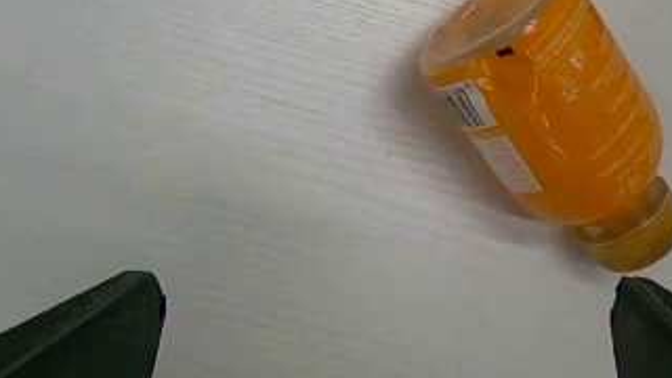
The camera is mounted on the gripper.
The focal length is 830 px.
1. Robot, how far forward along the approach axis is the bottle @ (528, 68) from your fingertips?
Options: 12.1 cm | 5.7 cm
12.1 cm
2. left/right distance from the fingertips to the bottle @ (528, 68)
Options: right: 4.2 cm | left: 4.2 cm
right: 4.2 cm
